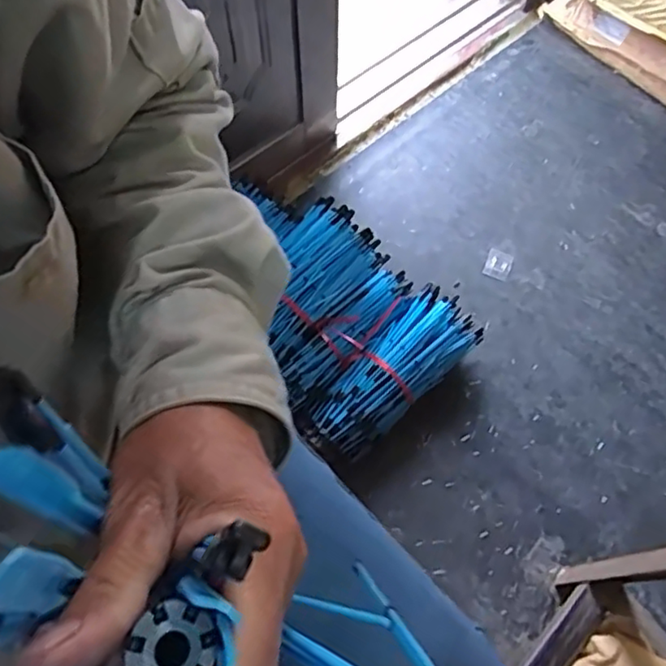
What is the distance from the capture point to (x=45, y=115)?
21.4cm

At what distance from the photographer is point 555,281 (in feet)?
3.500

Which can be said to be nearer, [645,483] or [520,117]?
[645,483]

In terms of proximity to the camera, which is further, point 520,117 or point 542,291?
point 520,117

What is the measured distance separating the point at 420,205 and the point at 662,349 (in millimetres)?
499

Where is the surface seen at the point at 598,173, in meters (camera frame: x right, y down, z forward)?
(0.530, -0.320, 1.173)

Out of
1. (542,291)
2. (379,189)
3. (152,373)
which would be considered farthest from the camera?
(379,189)

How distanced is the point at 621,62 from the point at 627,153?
236 mm

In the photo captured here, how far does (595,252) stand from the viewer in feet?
3.638

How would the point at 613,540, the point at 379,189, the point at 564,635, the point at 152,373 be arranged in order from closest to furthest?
the point at 152,373, the point at 564,635, the point at 613,540, the point at 379,189

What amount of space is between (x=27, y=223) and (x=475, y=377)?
35.12 inches

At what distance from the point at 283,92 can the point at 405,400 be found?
54.9cm

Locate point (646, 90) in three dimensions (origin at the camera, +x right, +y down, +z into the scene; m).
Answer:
(0.681, -0.527, 1.252)

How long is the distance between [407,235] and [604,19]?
64.6cm

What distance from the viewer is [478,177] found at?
3.839 feet

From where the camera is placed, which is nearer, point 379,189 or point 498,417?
point 498,417

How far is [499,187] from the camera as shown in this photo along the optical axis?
3.801 ft

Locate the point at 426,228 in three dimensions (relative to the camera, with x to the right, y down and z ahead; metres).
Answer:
(0.180, -0.201, 1.145)

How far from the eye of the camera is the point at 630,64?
4.073 ft

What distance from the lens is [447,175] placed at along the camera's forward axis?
1.186 meters

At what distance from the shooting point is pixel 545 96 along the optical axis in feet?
4.091

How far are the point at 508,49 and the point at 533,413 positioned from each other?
852mm

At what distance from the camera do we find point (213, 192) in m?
0.279
